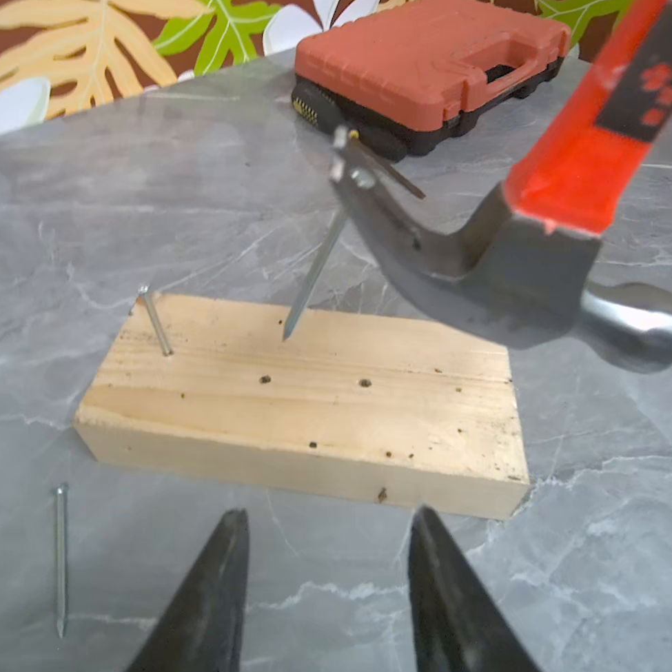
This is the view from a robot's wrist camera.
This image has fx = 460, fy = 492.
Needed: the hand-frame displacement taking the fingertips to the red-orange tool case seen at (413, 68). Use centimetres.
Right 8.4 centimetres, up 5.2 centimetres, forward 41.5 centimetres.
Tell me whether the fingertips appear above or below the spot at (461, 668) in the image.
Above.
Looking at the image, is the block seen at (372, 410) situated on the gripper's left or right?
Right.
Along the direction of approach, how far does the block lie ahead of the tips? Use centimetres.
10.2 centimetres.
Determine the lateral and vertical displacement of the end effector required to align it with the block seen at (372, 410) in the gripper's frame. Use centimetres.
Right 2.1 centimetres, down 6.1 centimetres.
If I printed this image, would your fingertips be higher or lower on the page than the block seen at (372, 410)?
Lower.
